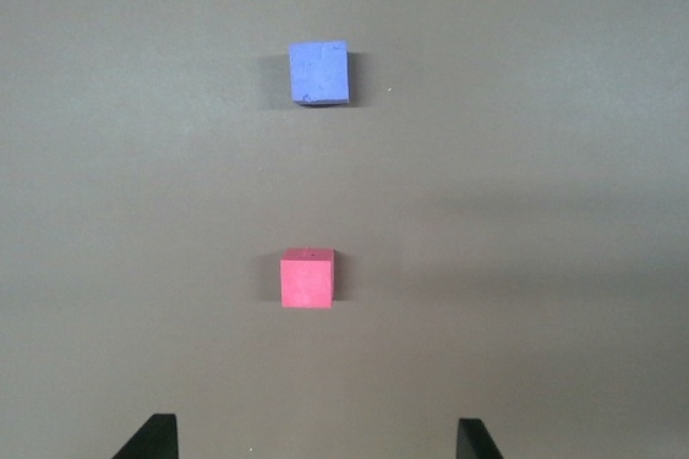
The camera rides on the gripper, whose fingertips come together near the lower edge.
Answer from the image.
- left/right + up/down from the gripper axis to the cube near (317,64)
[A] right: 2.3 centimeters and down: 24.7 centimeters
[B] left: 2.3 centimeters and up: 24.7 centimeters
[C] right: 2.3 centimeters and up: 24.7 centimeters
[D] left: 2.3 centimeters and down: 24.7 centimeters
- [B]
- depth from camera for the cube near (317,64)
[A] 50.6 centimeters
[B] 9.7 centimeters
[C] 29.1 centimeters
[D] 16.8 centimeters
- [A]
